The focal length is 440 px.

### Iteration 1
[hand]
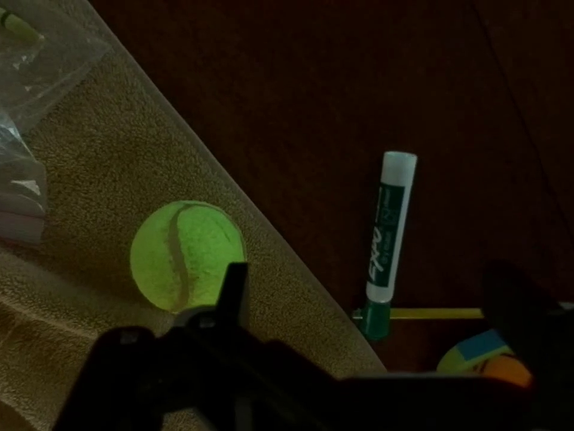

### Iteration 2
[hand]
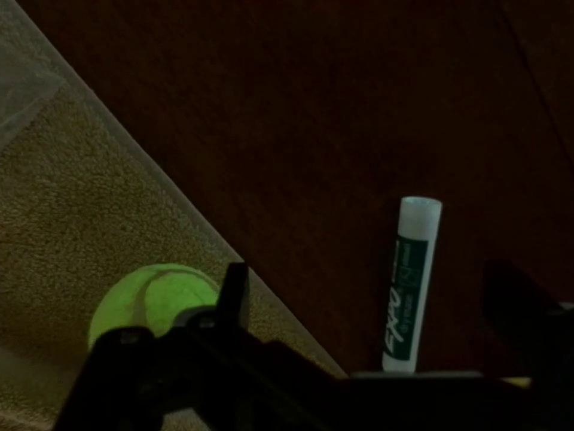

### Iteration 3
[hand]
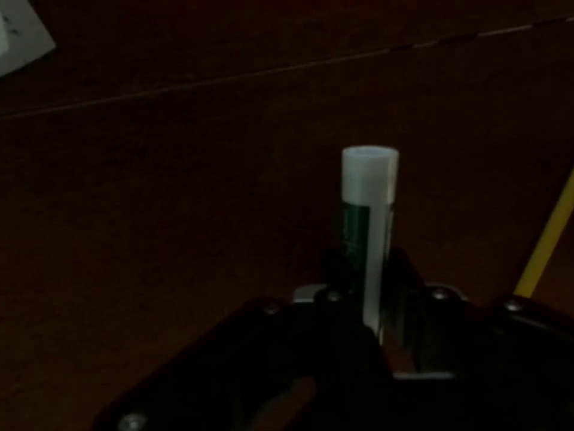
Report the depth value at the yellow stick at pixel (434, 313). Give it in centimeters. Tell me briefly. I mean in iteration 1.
29.8 cm, roughly.

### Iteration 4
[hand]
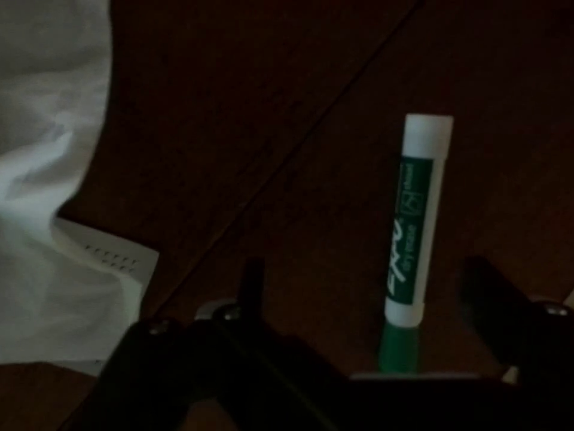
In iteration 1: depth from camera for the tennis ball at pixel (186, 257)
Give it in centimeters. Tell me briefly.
Estimated at 21.8 cm.
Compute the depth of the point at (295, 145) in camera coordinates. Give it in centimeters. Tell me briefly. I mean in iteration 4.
Maybe 18.4 cm.
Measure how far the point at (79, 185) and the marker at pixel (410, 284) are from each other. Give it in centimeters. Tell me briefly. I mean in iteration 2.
Somewhere around 16.3 cm.
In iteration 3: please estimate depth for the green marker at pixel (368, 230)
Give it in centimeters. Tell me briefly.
About 15.0 cm from the camera.
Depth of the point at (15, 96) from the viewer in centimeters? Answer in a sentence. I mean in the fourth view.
It's 15.7 cm away.
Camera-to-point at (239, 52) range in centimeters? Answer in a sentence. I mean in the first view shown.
I'd estimate 24.2 cm.
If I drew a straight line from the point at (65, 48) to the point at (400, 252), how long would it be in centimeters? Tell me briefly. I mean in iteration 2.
Close to 17.9 cm.
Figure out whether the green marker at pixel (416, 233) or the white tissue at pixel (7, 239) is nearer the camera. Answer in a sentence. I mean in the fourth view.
That's the white tissue.
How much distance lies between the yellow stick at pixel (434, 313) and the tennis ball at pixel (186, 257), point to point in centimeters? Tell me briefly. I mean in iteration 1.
17.6 cm or so.
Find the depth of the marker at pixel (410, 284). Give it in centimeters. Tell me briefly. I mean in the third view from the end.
Maybe 20.9 cm.
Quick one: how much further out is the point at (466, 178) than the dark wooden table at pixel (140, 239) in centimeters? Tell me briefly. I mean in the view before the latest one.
Looks like 3.5 cm.
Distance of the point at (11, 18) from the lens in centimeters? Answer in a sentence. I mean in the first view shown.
The depth is 22.7 cm.
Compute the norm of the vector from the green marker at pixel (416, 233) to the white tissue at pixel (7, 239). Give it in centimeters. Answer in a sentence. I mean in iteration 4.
The distance is about 15.9 cm.
